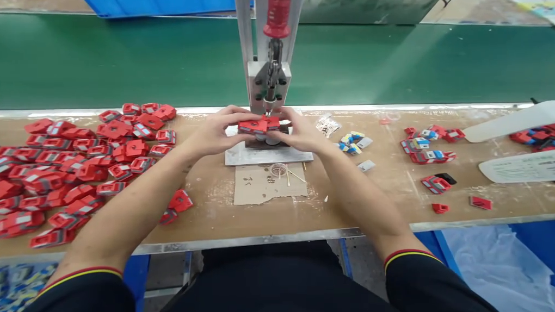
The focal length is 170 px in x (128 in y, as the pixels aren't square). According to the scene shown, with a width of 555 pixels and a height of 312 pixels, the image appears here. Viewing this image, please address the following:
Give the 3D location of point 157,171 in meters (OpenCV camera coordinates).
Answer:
(-0.176, 0.030, 0.246)

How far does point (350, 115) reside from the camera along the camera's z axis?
0.477 meters

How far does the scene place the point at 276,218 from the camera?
0.355 metres

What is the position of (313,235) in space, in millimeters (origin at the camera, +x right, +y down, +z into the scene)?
(72, 211, 350)

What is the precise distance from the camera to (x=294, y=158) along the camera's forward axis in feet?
1.301

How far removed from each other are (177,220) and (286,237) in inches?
8.77

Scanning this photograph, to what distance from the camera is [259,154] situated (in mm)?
391

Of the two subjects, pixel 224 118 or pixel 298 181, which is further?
pixel 298 181

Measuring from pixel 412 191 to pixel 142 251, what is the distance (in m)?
0.579

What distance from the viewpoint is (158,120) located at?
397mm

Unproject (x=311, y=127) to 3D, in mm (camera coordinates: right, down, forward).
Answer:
(62, -70, 306)

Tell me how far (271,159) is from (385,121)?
354 mm

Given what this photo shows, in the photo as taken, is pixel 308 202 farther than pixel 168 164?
Yes

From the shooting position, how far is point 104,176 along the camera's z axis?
35.0 centimetres

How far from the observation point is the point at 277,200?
1.196 ft

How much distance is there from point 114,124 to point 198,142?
0.815 feet

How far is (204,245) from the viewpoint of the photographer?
0.332m

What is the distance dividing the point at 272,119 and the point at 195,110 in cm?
24.6

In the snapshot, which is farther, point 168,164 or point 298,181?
point 298,181

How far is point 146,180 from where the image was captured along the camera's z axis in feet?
0.782

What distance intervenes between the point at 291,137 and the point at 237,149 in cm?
14.6
